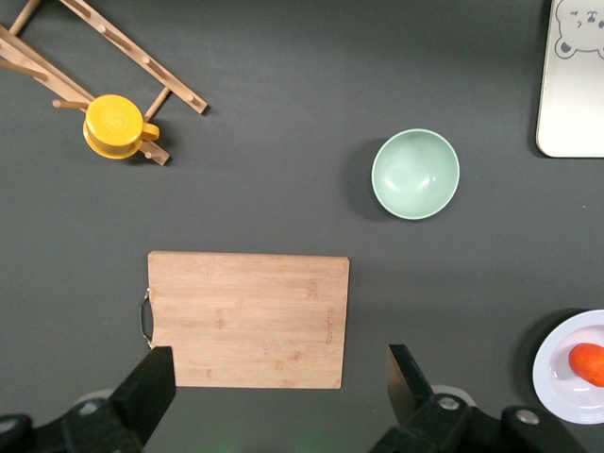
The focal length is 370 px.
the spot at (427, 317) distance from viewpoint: 25.5in
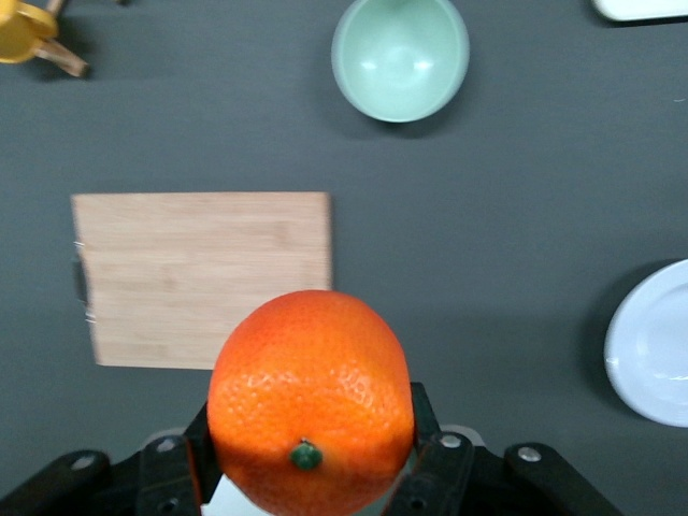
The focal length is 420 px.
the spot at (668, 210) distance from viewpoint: 19.5in
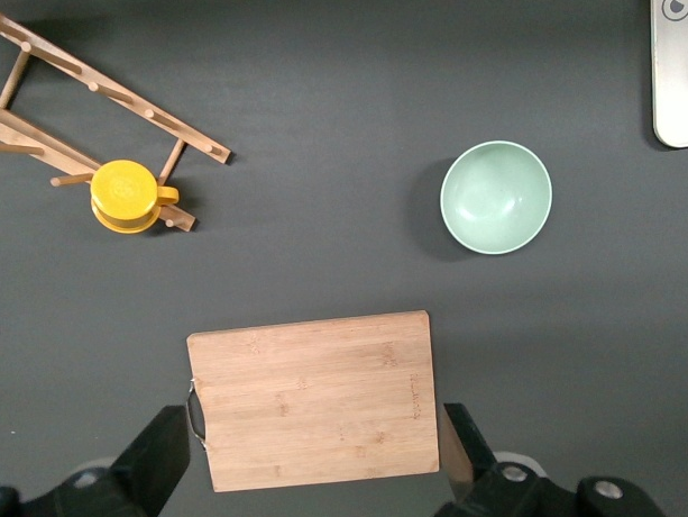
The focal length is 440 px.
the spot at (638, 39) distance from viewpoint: 21.6in
